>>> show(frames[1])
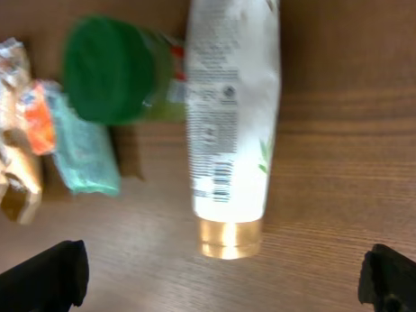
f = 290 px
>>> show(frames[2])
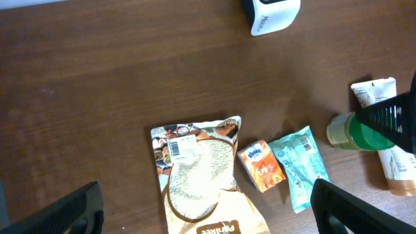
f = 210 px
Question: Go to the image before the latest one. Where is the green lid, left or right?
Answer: Left

